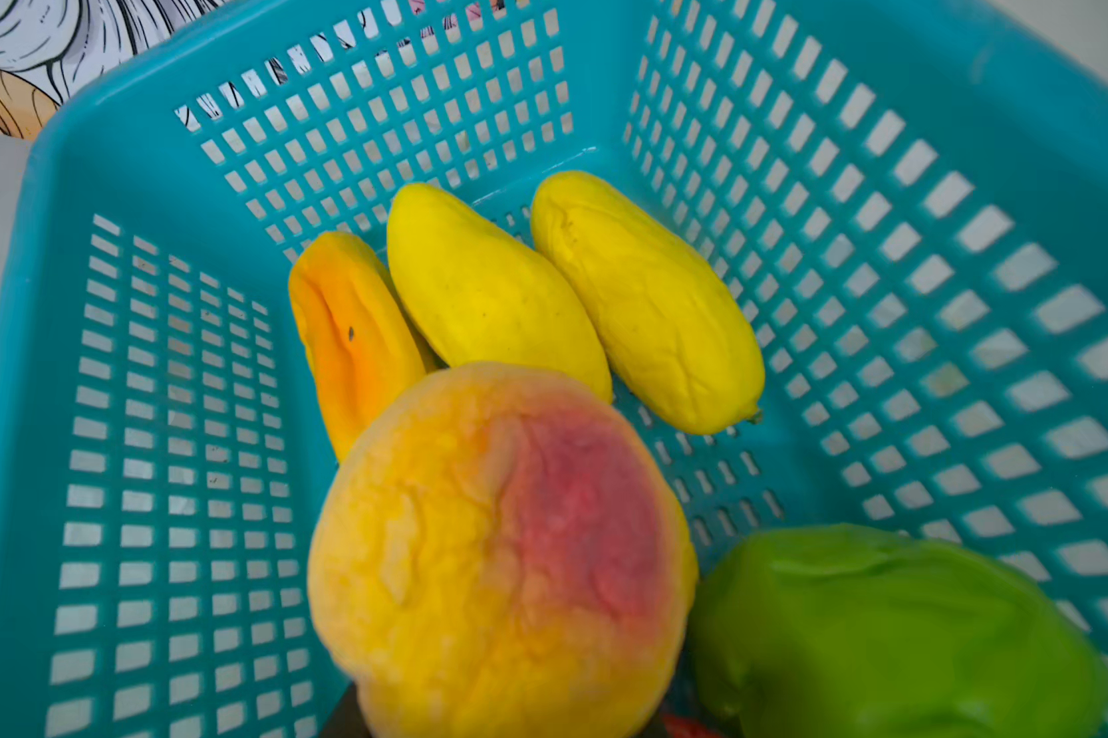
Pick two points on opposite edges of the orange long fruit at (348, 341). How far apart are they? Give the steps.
Real size ~ 4.4 cm
Edges: (306, 356), (406, 322)
Apparent size = sqrt((406 - 306)**2 + (356 - 322)**2) = 106 px
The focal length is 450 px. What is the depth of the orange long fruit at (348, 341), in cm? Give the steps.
Depth = focal length * real size / apparent size = 450 * 4.4 / 106 = 18.7 cm
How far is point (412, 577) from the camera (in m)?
0.06
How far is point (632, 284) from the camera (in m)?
0.15
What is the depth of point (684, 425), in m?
0.15
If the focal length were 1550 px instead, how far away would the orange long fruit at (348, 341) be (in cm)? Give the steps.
Depth = focal length * real size / apparent size = 1550 * 4.4 / 106 = 64.3 cm
